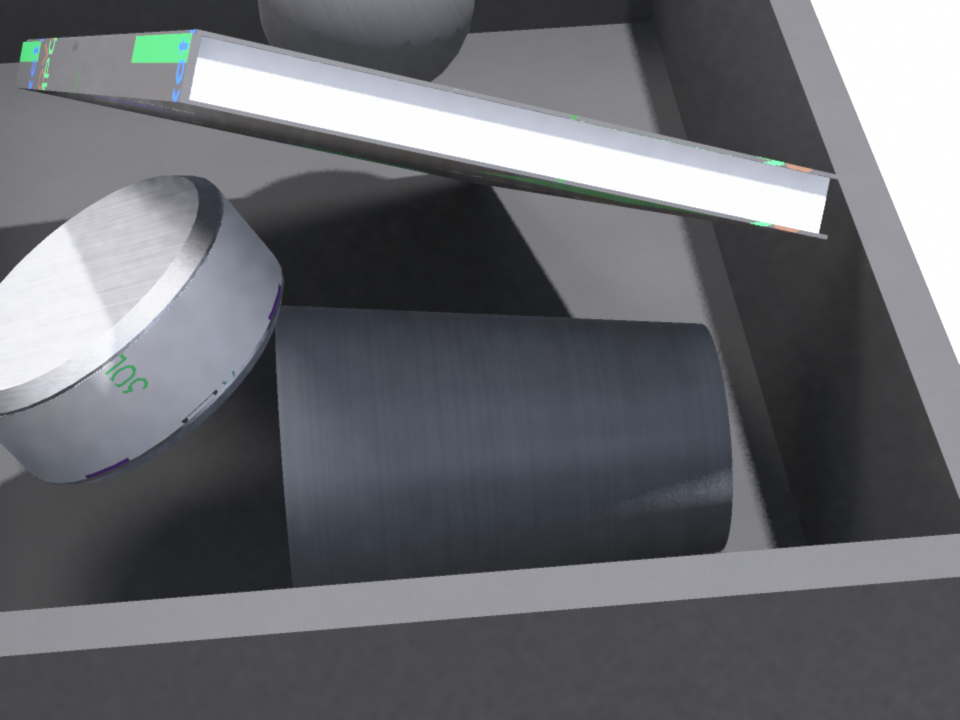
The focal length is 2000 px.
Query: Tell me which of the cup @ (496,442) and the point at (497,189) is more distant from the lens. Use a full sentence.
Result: Of the cup @ (496,442) and the point at (497,189), the camera is farther from the point at (497,189).
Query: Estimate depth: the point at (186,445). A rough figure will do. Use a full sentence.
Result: Measured from the camera, the point at (186,445) is 60 cm away.
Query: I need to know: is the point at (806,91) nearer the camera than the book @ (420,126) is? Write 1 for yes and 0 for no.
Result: 0
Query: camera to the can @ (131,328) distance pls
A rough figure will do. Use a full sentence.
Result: The picture puts the can @ (131,328) at a depth of 48 cm.
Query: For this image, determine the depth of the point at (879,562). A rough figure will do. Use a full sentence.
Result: The point at (879,562) appears at a camera distance of 41 cm.
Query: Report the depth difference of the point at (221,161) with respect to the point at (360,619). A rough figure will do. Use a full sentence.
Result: The difference in camera distance, the point at (221,161) minus the point at (360,619), is 31 cm.
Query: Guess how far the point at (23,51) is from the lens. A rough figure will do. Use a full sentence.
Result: In this image, the depth of the point at (23,51) is roughly 63 cm.
